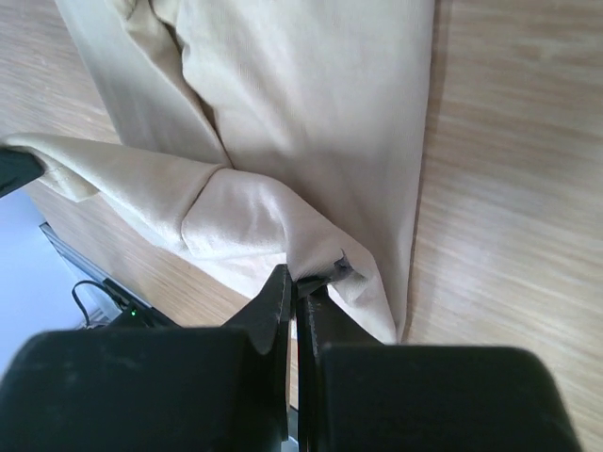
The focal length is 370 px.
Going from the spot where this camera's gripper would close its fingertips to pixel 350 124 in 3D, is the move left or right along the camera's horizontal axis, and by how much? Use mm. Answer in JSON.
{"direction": "right", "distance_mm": 22}

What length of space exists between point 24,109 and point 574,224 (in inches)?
18.24

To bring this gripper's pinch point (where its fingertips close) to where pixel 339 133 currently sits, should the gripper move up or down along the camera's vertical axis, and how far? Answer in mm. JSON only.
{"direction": "up", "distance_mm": 56}

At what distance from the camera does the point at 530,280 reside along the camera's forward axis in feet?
0.484

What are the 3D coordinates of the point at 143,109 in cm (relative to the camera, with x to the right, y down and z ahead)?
(-9.6, -7.0, 22.0)

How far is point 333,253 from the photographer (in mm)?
140

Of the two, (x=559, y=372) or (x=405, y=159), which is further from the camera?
(x=559, y=372)

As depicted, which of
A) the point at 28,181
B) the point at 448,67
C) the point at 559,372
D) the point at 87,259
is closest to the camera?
the point at 448,67

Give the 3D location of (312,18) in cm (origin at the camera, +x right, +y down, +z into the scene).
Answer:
(0.3, -7.4, 13.0)

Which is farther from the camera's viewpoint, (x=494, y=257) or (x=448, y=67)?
(x=494, y=257)

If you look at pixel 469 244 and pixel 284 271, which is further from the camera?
pixel 469 244

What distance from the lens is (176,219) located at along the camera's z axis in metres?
0.181

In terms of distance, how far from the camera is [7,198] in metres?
0.657

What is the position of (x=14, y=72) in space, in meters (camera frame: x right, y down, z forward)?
(-0.257, -0.137, 0.326)

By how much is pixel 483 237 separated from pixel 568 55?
7.1 centimetres

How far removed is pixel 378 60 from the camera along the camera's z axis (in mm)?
125

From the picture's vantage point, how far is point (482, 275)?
0.160 m

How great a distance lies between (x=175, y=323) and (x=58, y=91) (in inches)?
14.09

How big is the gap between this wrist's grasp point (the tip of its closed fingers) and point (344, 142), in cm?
5.6

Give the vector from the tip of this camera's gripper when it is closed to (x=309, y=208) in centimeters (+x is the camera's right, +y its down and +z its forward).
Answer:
(0.6, -2.6, 1.5)

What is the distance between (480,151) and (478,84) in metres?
0.023

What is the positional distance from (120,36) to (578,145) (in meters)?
0.207

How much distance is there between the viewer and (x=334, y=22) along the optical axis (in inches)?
4.98

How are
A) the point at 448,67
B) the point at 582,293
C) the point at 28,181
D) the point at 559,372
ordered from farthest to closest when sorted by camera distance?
the point at 28,181 > the point at 559,372 > the point at 582,293 > the point at 448,67

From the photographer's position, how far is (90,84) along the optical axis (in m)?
0.260

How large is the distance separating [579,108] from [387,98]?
0.057m

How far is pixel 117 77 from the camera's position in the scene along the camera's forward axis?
0.217 metres
